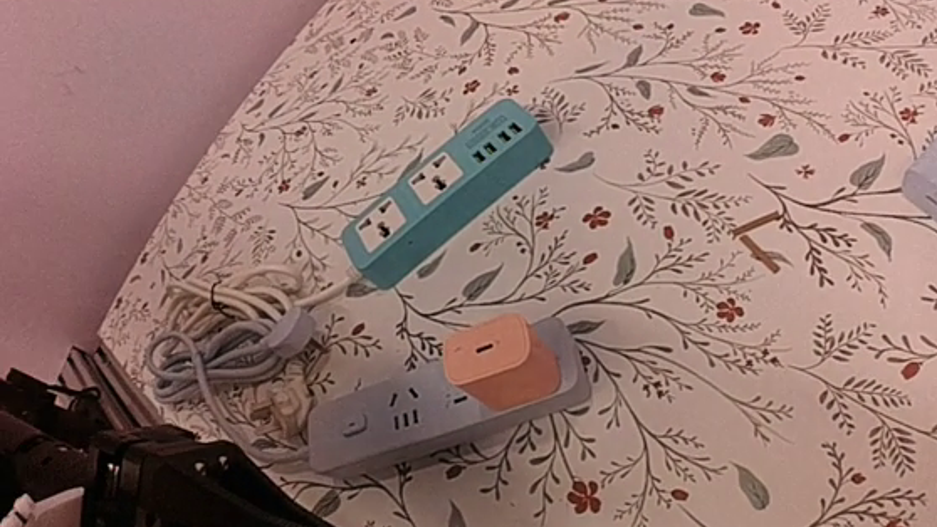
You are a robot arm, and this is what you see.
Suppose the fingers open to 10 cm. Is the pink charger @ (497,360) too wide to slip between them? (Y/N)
N
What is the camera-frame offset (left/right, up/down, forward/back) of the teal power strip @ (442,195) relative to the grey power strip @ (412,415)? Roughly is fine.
1 cm right, then 13 cm up, then 7 cm forward
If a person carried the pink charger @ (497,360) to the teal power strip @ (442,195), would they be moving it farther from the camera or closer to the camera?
farther
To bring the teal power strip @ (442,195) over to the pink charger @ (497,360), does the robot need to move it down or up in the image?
down
